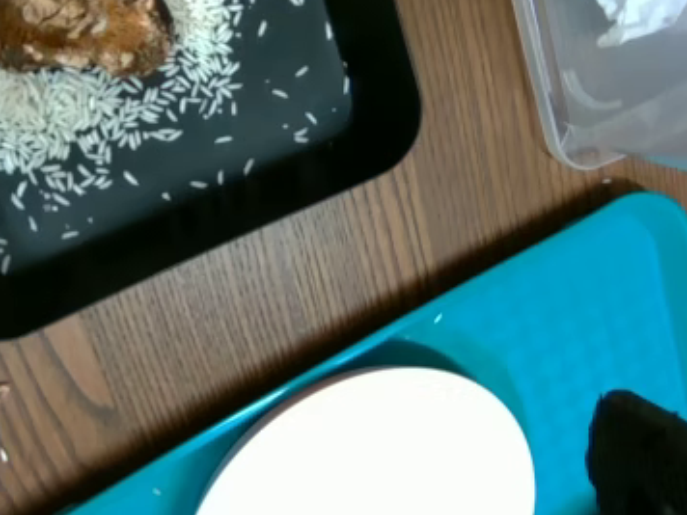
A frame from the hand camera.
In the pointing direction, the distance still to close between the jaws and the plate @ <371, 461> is 0.146 metres.
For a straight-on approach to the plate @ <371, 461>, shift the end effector 0.038 metres right and 0.180 metres down.
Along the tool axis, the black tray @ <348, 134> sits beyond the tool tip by 0.184 metres.
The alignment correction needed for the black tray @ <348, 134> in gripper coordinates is 0.023 metres right and 0.024 metres down.
